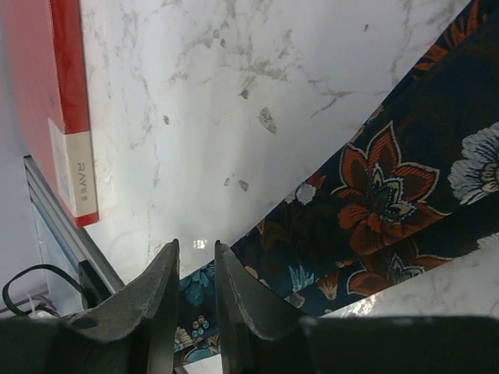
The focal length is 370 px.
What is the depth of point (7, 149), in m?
0.523
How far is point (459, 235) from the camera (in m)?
0.093
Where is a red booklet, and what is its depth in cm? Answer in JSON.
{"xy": [38, 2], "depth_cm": 25.5}
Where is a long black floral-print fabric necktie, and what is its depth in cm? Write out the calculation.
Position in the image: (405, 200)
Edges: (371, 116), (493, 233)
Apparent span = sqrt((493 - 371)^2 + (233 - 116)^2) = 169 px
True span: about 4.1 cm
Depth = focal length * true span / apparent span = 370 * 4.1 / 169 = 9.0 cm
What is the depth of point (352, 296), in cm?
12.2
